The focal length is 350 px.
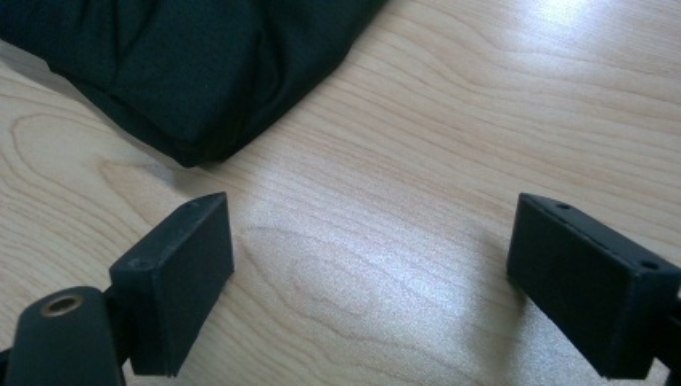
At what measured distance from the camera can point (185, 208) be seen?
0.08 meters

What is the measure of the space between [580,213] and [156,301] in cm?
8.8

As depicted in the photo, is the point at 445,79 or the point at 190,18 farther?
the point at 445,79

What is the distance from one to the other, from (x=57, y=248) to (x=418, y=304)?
11.1 cm

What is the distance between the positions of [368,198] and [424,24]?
90mm

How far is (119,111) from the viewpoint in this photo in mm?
121

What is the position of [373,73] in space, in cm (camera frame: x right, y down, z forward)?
(1.3, -4.8, 14.0)

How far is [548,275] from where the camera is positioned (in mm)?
76

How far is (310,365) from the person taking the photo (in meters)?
0.09

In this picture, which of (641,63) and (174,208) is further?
(641,63)

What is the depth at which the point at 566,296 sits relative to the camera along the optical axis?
71 mm

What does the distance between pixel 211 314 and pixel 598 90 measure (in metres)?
0.16

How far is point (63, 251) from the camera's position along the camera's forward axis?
10.7cm

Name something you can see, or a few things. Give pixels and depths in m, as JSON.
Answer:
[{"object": "cloth", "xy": [193, 97], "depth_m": 0.101}]

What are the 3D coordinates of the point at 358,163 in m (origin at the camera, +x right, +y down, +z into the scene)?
(0.007, -0.010, 0.120)

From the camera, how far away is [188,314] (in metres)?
0.07

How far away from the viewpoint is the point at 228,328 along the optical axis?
0.316 ft

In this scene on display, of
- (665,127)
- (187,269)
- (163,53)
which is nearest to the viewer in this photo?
(187,269)
